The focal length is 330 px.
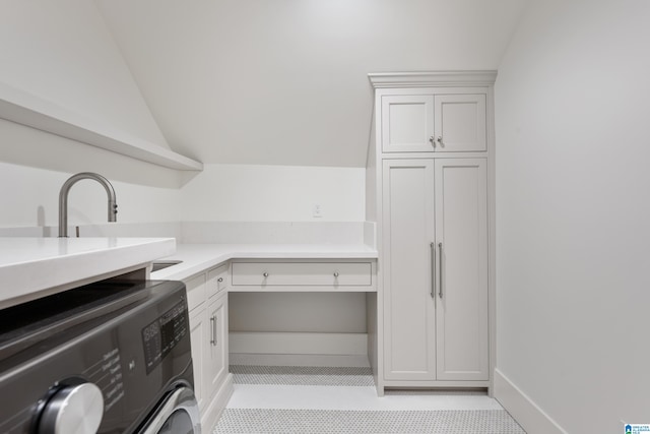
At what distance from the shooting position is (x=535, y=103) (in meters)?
1.67

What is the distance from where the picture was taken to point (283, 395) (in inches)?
82.6

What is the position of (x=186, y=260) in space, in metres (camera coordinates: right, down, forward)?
(-0.68, 0.21, 1.64)

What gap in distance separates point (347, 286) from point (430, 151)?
0.97 m

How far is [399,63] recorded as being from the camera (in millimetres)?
2043

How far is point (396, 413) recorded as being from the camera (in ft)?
6.24

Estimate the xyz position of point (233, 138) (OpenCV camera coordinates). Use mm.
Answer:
(-681, -580, 2479)

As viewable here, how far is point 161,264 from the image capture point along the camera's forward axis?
1658 millimetres

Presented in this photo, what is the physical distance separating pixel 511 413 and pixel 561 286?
2.79 ft

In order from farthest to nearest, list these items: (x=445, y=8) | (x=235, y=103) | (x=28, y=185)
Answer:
(x=235, y=103)
(x=445, y=8)
(x=28, y=185)

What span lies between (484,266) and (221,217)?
6.36 ft

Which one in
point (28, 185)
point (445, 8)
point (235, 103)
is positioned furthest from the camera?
point (235, 103)

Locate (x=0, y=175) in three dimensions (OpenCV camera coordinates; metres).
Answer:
(-1.23, -0.16, 1.27)

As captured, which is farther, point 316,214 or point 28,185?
point 316,214

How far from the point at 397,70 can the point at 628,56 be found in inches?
44.5

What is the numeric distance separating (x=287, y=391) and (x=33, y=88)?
2.07 metres

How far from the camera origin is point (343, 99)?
7.37ft

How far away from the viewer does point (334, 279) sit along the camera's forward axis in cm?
209

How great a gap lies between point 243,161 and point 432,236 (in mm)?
1530

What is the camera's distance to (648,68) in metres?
1.11

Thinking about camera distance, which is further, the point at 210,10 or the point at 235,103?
the point at 235,103

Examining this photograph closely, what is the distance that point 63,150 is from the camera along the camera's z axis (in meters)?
1.55

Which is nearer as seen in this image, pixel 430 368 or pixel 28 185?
pixel 28 185
